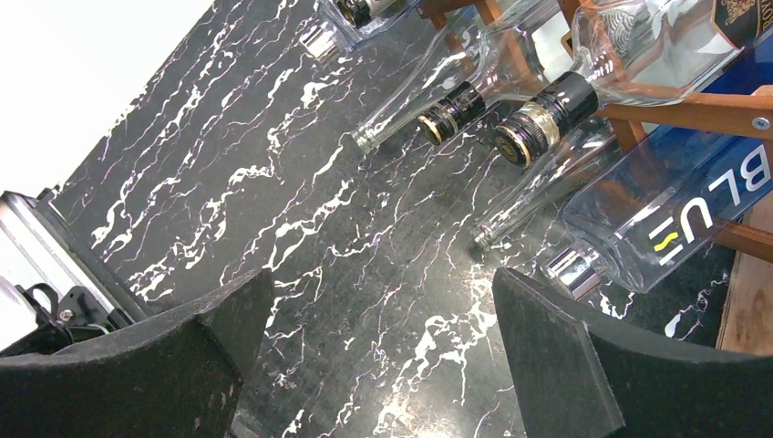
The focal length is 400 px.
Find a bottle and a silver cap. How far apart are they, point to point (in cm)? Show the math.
Bottle: pixel (653, 46), depth ≈ 20.8 cm
Silver cap: pixel (570, 273), depth ≈ 26.1 cm
Gap across the image ≈ 12.9 cm
Depth gap = 26.1 − 20.8 = 5.3 cm
Distance = √(gap across the image² + depth gap²) = √(12.9² + 5.3²) = 13.9 cm
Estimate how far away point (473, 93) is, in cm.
30.7
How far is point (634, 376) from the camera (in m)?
0.07
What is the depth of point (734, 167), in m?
0.24
